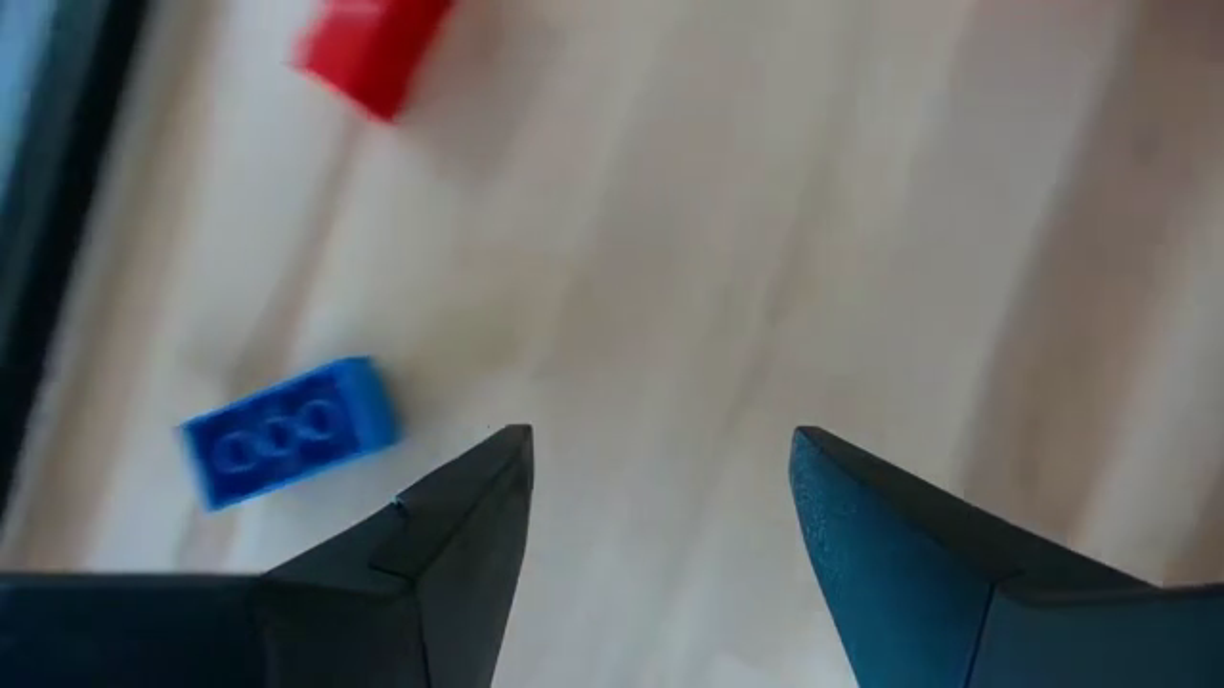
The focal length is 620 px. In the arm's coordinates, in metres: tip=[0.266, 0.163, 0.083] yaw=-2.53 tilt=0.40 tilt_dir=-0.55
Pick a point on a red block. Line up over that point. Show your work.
Red block: at (373, 44)
Spot straight below the gripper: (696, 412)
Error right in the picture ~ -0.096 m
Error up in the picture ~ 0.114 m
Picture right, in the arm's axes = (cos(yaw), sin(yaw)) = (cos(-2.53), sin(-2.53)) = (-0.819, -0.574)
Picture up, in the arm's axes = (-sin(yaw), cos(yaw)) = (0.574, -0.819)
Move = error right * picture right + error up * picture up = -0.096 * (-0.819, -0.574) + 0.114 * (0.574, -0.819) = (0.144, -0.038) m
Goal = tip + move = (0.266, 0.163) + (0.144, -0.038) = (0.410, 0.125) m
Length of the move = sqrt(0.144**2 + (-0.038)**2) = 0.149 m
Already lined up (within 0.02 m)? 0.149 >= 0.02, so no
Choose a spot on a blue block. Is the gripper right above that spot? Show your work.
Blue block: at (287, 430)
Spot straight below the gripper: (696, 412)
Error right in the picture ~ -0.134 m
Error up in the picture ~ -0.007 m
Picture right, in the arm's axes = (cos(yaw), sin(yaw)) = (cos(-2.53), sin(-2.53)) = (-0.819, -0.574)
Picture up, in the arm's axes = (-sin(yaw), cos(yaw)) = (0.574, -0.819)
Move = error right * picture right + error up * picture up = -0.134 * (-0.819, -0.574) + (-0.007) * (0.574, -0.819) = (0.106, 0.083) m
Goal = tip + move = (0.266, 0.163) + (0.106, 0.083) = (0.372, 0.246) m
Length of the move = sqrt(0.106**2 + 0.083**2) = 0.135 m
Lined up (within 0.02 m)? 0.135 >= 0.02, so no
